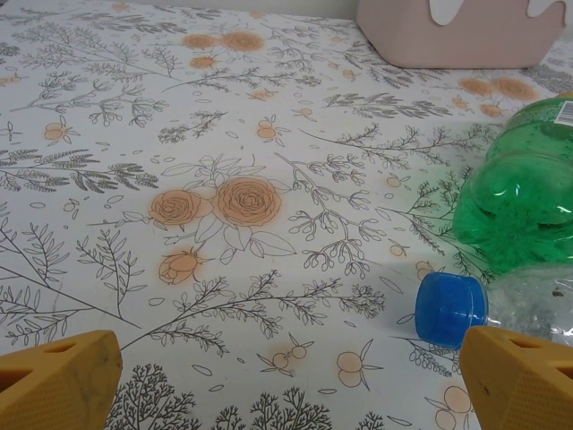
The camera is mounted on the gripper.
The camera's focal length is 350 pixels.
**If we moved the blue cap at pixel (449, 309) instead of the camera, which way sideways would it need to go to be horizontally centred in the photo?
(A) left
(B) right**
(A) left

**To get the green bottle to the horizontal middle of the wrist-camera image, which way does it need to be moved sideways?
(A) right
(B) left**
(B) left

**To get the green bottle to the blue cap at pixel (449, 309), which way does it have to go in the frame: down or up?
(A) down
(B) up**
(A) down

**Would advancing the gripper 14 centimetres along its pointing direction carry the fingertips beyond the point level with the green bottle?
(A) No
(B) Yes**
(B) Yes

